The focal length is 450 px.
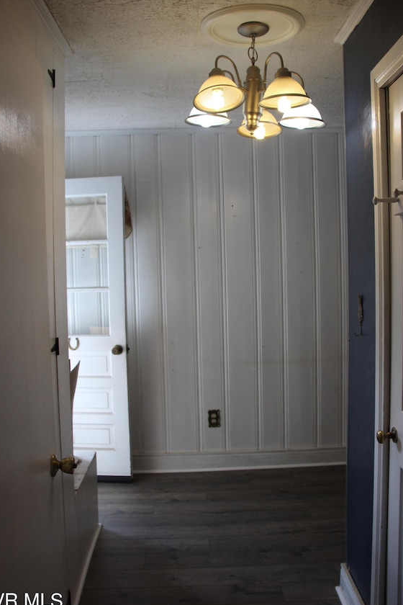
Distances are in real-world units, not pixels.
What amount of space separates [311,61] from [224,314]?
1728mm

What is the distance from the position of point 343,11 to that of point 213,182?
161cm

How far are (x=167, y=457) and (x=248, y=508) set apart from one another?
0.77m

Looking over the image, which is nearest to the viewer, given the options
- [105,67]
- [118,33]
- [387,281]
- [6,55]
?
[6,55]

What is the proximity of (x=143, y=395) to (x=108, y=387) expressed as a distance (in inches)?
11.7

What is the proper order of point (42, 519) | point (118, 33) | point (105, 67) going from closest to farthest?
point (42, 519), point (118, 33), point (105, 67)

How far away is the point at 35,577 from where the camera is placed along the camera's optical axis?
1194 millimetres

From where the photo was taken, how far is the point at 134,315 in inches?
130

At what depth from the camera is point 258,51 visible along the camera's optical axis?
2.06 m

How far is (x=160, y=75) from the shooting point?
2324 mm

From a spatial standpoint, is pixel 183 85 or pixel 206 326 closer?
pixel 183 85

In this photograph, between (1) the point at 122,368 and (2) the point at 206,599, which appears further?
(1) the point at 122,368

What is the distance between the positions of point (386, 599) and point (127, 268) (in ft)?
7.97

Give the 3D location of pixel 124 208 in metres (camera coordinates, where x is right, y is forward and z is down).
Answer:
(-0.52, 3.07, -0.64)

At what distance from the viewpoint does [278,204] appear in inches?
127

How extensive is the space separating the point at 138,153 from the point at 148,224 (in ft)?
1.69

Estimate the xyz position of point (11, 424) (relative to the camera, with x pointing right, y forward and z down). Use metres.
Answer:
(-0.44, 1.06, 0.28)

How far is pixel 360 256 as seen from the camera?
5.99ft

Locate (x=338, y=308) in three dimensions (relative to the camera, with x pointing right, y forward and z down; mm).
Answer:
(1006, 3304, 44)

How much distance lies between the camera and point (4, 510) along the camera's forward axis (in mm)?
1013

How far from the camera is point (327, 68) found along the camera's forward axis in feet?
7.49

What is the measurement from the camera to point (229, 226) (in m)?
3.25
